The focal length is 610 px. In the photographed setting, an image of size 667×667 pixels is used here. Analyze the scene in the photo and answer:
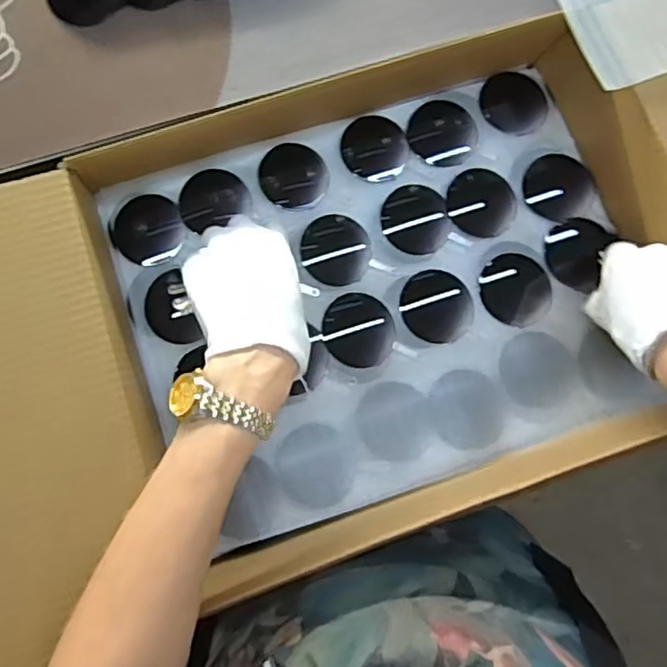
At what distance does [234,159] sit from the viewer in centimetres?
49.8

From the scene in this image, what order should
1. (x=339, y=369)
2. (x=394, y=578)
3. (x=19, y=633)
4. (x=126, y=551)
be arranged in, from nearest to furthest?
(x=126, y=551), (x=19, y=633), (x=394, y=578), (x=339, y=369)

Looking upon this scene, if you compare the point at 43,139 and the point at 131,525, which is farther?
the point at 43,139

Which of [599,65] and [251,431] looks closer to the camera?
[251,431]

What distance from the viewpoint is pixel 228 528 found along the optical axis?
1.527 feet

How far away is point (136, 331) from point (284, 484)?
160 millimetres

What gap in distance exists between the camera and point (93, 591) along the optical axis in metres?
0.331

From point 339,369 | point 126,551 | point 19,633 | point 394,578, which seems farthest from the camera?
point 339,369

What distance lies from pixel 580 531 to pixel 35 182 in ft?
4.126

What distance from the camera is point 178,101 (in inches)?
16.11

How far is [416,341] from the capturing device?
0.512m

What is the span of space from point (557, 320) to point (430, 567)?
0.214 metres

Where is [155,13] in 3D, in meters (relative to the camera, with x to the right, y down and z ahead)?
(-0.131, -0.237, 0.409)

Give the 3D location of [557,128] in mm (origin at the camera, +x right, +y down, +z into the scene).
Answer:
(192, -181, 540)

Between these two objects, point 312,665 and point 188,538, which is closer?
point 188,538

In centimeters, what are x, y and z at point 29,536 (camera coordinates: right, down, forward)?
(-18.6, 12.1, 37.8)

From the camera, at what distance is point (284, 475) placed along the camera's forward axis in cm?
48.3

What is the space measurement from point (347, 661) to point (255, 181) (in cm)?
33.3

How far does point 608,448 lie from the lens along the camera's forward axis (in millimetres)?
467

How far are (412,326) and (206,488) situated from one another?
0.232m

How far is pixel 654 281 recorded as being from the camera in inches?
17.76

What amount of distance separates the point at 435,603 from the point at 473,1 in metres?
0.418

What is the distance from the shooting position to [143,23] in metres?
0.408
